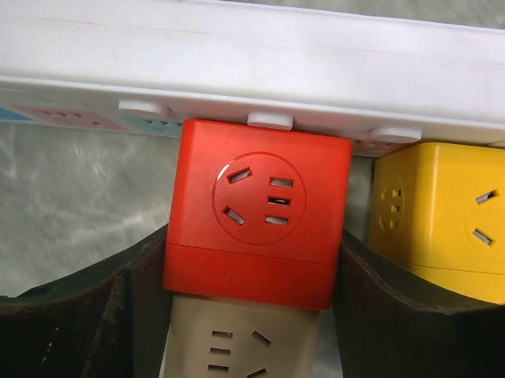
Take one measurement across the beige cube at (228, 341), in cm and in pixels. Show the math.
Real size ≈ 5.3 cm
Endpoints: (168, 335), (315, 350)
Size in pixels = √((315 − 168)² + (350 − 335)²) = 148 px
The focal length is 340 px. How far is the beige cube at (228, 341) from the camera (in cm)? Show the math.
Distance = focal length × real size / size in pixels = 340 × 5.3 / 148 = 12.2 cm
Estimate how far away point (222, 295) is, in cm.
11.3
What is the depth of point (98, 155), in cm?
17.7
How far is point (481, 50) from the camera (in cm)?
9.7
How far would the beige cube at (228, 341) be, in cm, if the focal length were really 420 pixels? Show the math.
Distance = focal length × real size / size in pixels = 420 × 5.3 / 148 = 15.0 cm
